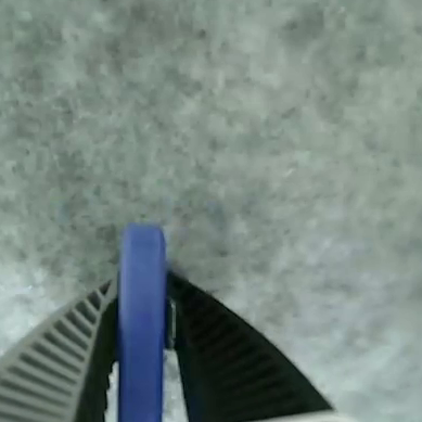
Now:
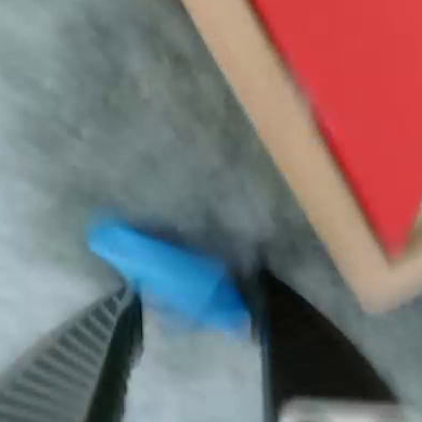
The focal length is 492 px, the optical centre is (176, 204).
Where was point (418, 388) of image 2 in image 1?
out of view
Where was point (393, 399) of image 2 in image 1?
on the gripper
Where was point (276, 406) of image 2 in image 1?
on the gripper
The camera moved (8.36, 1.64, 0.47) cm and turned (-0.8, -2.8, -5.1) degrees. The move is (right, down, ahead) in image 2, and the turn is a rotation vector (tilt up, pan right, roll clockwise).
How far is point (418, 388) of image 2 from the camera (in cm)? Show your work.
Same point in image 1: out of view, so can't triangulate
Depth by eye ≈ 14.6 cm
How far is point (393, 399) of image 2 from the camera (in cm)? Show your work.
Same point in image 1: it moves with the camera, so can't triangulate
Depth by eye ≈ 8.1 cm
